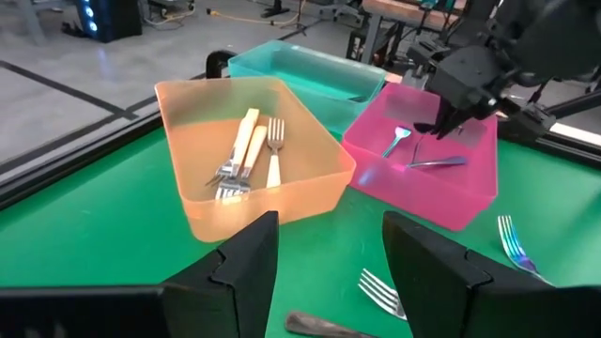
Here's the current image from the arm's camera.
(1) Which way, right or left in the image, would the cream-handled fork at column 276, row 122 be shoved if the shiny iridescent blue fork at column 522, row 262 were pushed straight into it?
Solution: left
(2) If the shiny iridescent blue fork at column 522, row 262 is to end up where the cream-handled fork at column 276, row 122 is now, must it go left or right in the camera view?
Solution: left
